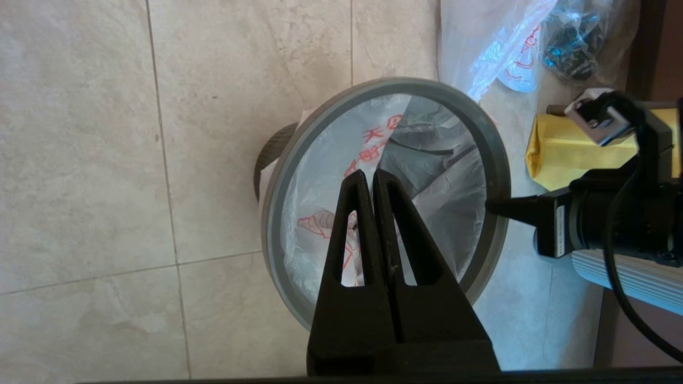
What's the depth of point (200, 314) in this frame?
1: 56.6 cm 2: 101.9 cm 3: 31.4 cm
1
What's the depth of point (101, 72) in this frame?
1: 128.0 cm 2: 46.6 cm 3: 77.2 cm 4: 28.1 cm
2
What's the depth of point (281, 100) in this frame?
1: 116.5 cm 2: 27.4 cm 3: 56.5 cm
3
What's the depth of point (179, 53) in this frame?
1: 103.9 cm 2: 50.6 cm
2
